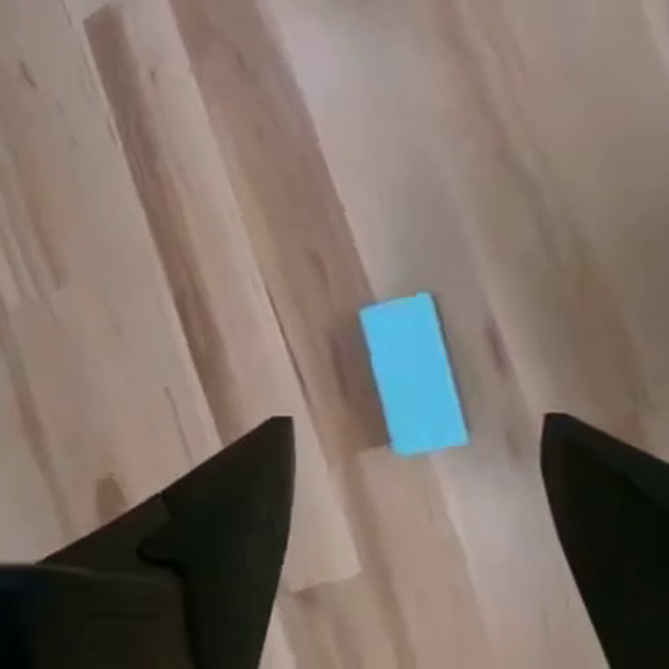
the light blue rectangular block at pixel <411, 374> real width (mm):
31
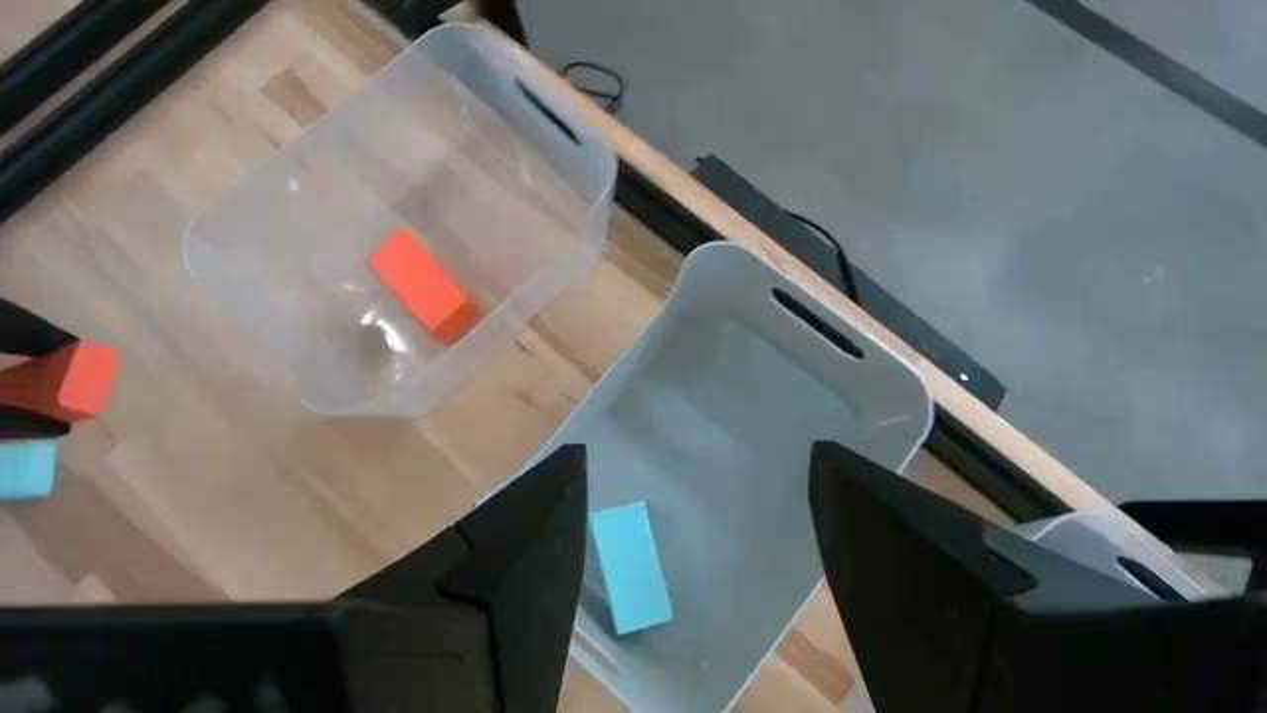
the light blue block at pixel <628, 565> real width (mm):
30
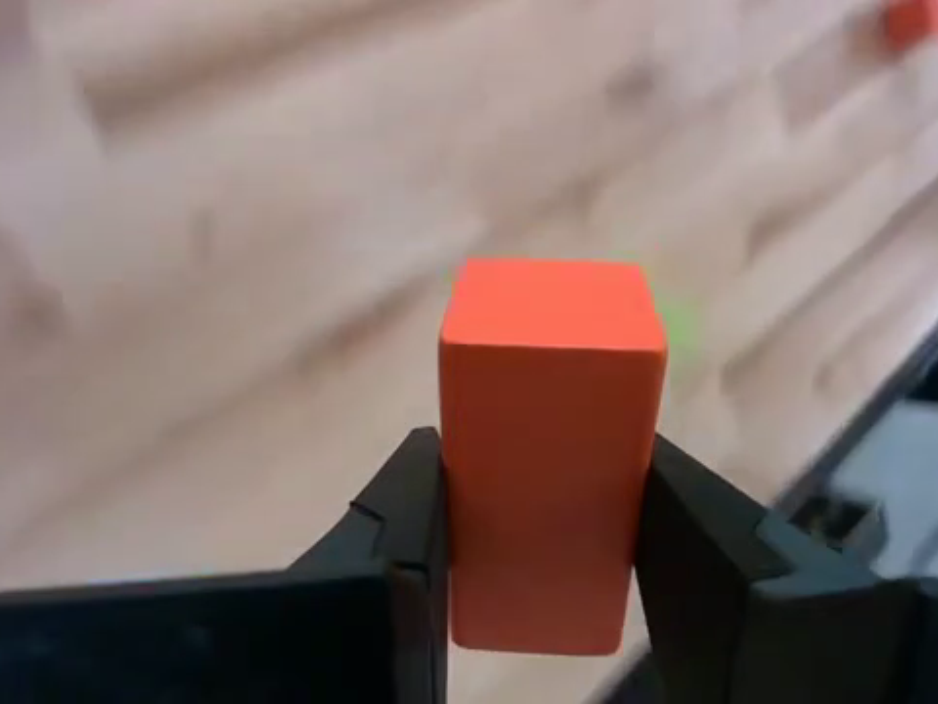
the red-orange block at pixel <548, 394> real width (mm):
29
